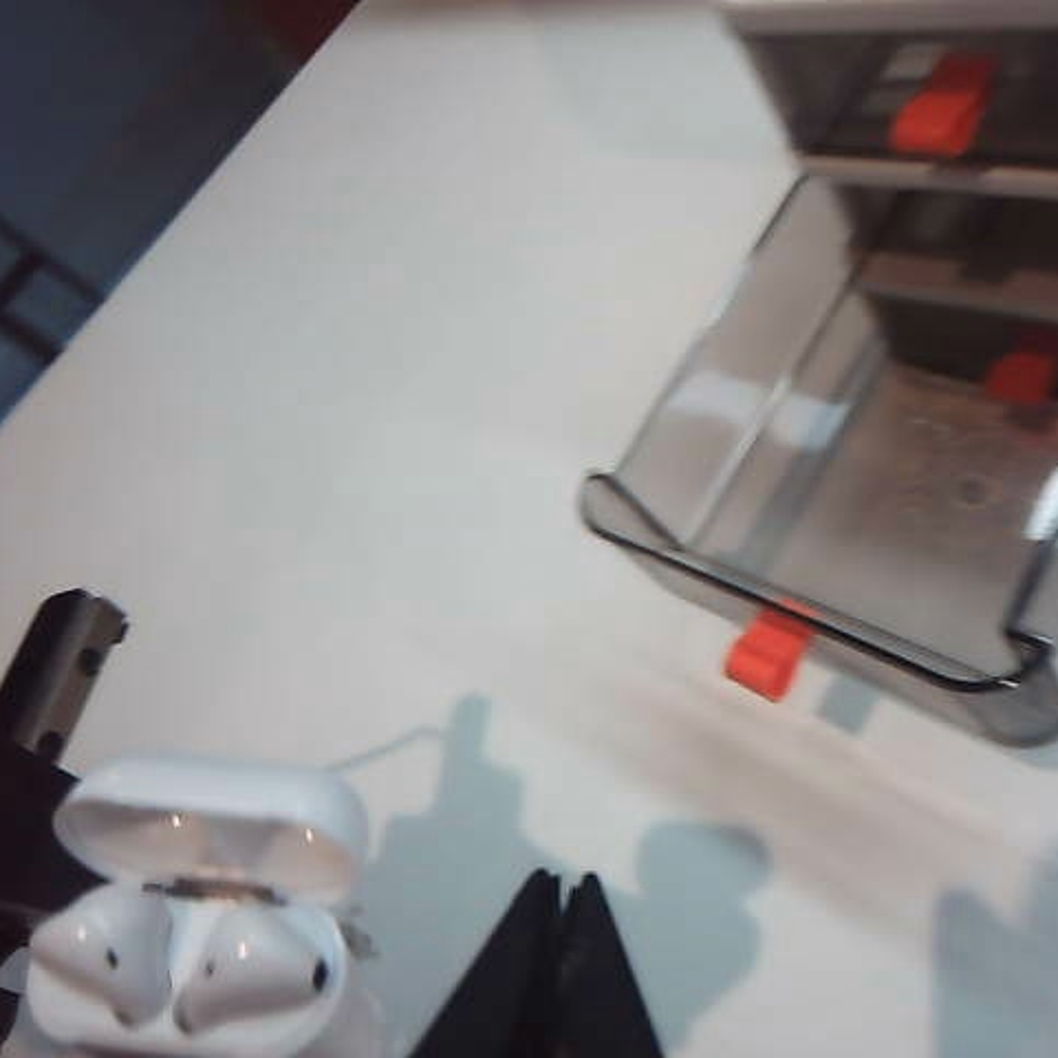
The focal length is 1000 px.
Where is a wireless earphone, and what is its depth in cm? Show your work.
Position in the image: (109, 946)
Opposite edges: (71, 908), (169, 979)
Apparent span = √((169 - 71)² + (979 - 908)²) = 121 px
Real span ≈ 1.7 cm
Distance = focal length × real span / apparent span = 1000 × 1.7 / 121 = 14.0 cm
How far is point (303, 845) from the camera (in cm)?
14.0
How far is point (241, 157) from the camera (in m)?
0.773
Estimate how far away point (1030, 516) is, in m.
0.315
